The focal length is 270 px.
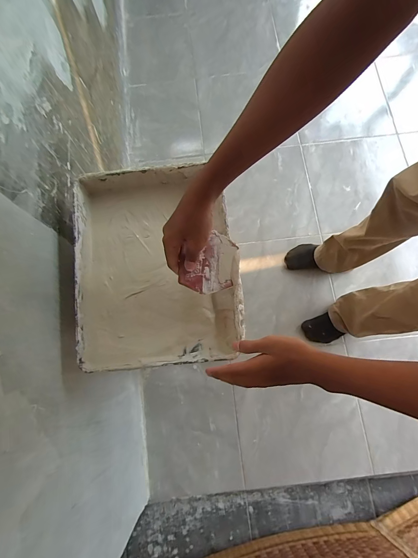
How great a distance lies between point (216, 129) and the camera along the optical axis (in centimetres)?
114.5

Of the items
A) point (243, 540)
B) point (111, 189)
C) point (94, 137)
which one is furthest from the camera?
point (243, 540)

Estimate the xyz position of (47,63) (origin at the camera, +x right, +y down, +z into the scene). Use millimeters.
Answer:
(-318, -425, 534)

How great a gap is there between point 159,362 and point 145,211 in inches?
11.49

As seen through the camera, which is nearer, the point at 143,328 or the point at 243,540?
the point at 143,328

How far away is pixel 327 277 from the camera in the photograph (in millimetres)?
974

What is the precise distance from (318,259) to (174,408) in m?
0.703

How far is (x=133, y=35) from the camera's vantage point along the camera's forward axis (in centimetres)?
123.0

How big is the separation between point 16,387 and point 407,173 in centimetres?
84.3

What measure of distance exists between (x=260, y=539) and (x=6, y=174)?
3.620ft

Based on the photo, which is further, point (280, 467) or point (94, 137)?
point (280, 467)

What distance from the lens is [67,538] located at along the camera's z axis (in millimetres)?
425

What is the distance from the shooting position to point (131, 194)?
54.3 centimetres

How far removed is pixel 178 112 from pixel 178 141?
155 millimetres

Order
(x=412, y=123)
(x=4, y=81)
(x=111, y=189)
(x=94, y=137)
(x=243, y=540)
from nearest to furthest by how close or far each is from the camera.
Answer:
(x=4, y=81) → (x=111, y=189) → (x=94, y=137) → (x=243, y=540) → (x=412, y=123)

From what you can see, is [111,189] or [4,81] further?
[111,189]

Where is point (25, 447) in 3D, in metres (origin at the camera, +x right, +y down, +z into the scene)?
(-0.243, 0.223, 0.358)

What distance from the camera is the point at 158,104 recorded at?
1167mm

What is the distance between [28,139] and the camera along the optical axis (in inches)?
17.78

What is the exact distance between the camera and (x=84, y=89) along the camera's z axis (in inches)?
27.69

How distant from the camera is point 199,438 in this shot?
0.861 meters

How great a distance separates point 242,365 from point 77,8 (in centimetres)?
99.5

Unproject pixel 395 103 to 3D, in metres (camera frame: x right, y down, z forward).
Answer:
(0.838, -0.790, 1.218)
